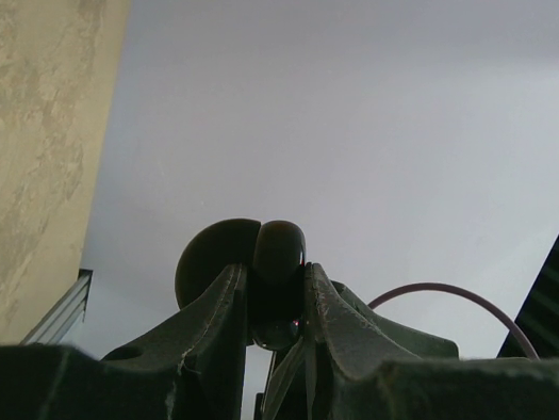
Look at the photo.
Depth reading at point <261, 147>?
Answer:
709 millimeters
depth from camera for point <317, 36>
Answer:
674 millimeters
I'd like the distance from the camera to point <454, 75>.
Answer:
729 millimeters
